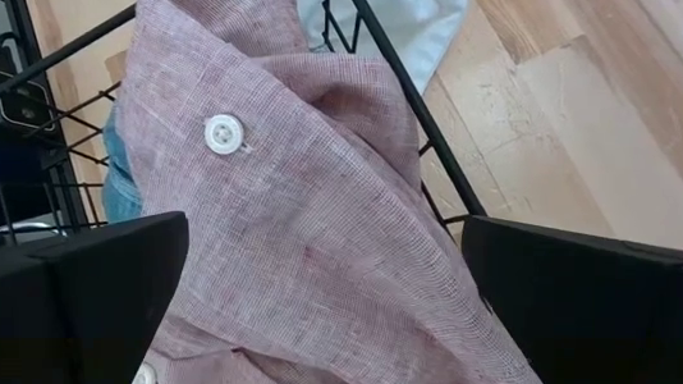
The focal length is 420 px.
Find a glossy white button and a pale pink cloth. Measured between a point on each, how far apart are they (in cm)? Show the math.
Glossy white button: pixel (224, 126), depth ≈ 13.5 cm
Pale pink cloth: pixel (326, 301), depth ≈ 14.8 cm
Difference in the image plane ≈ 7.1 cm
Depth difference = 14.8 - 13.5 = 1.3 cm
Distance = √(difference in the image plane² + depth difference²) = √(7.1² + 1.3²) = 7.2 cm
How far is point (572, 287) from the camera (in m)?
0.077
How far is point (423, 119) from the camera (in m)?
0.151
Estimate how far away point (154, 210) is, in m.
0.157
